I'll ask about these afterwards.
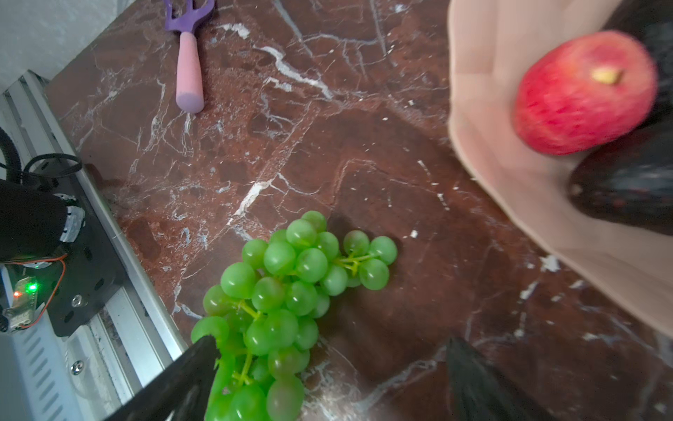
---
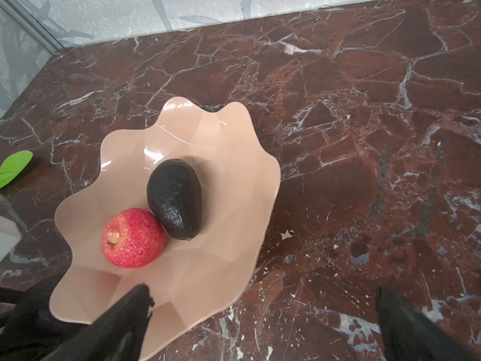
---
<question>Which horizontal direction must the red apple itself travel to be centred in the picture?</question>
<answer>right</answer>
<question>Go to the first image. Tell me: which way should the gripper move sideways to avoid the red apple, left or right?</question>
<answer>left</answer>
